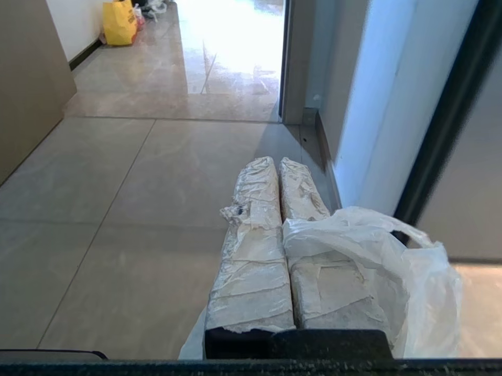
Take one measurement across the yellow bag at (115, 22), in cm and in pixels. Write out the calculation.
Real size: about 20.7 cm
Endpoints: (104, 24), (135, 20)
Size in pixels = sqrt((135 - 104)^2 + (24 - 20)^2) = 31 px
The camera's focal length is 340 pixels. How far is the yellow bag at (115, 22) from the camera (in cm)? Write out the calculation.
Distance = focal length * real size / size in pixels = 340 * 20.7 / 31 = 227.0 cm
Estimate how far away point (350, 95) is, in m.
0.961
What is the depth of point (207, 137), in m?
1.390
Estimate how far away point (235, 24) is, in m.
2.560
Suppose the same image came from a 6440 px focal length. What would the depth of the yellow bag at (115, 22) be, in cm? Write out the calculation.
Distance = focal length * real size / size in pixels = 6440 * 20.7 / 31 = 4300.3 cm
